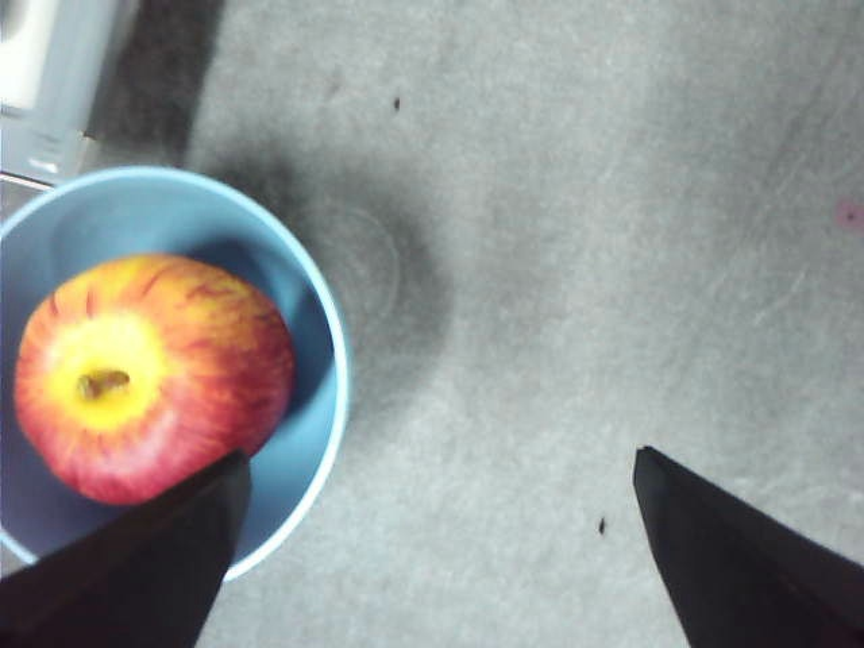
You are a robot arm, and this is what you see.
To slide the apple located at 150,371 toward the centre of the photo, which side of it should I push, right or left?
left

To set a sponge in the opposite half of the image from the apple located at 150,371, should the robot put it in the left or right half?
right

